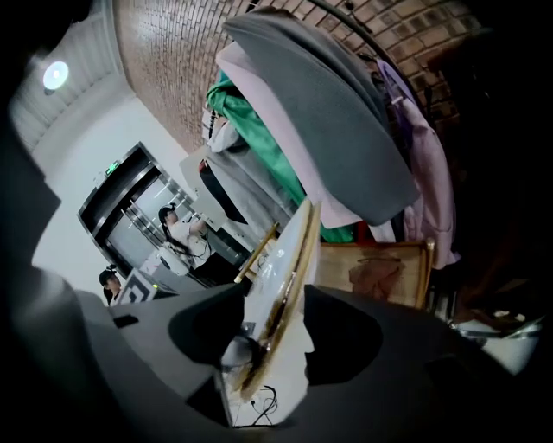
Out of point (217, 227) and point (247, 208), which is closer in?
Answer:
point (247, 208)
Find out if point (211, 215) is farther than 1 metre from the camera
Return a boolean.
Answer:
true
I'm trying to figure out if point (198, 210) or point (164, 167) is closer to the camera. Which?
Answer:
point (198, 210)
